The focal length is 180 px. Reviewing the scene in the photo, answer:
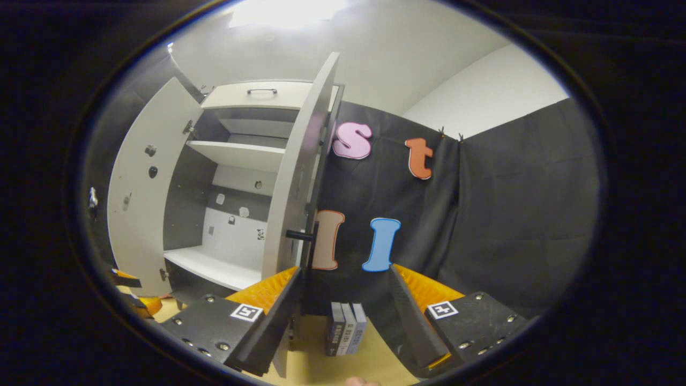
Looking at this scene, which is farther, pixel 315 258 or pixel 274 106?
pixel 315 258

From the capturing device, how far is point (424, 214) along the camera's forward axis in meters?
0.79

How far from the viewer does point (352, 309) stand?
1.777 ft

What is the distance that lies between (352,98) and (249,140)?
132.4cm

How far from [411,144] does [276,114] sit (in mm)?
658

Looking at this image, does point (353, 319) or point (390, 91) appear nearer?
point (353, 319)

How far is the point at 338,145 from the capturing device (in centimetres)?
74.8

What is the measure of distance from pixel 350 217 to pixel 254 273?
518mm

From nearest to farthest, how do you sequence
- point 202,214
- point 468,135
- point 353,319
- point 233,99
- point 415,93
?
point 233,99 < point 353,319 < point 202,214 < point 468,135 < point 415,93

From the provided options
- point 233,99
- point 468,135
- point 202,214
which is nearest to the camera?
point 233,99

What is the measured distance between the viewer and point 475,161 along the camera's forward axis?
0.69 meters

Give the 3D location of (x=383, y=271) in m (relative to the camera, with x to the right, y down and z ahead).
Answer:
(0.201, 0.429, 0.783)

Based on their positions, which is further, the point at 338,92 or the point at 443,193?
the point at 443,193

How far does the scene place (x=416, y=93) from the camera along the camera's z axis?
122.9 centimetres

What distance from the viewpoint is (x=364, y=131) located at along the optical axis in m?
0.78

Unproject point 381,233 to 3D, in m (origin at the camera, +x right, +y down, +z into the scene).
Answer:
(0.174, 0.194, 0.779)

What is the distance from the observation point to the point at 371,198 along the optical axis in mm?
773

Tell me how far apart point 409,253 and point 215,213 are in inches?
37.26

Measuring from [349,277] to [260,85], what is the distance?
0.98 meters

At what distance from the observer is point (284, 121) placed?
49.5cm

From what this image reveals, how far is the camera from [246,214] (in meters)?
0.64

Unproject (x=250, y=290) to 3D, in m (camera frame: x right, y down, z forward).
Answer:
(-0.069, 0.077, 0.095)

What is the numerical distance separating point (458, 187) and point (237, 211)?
1.09 meters
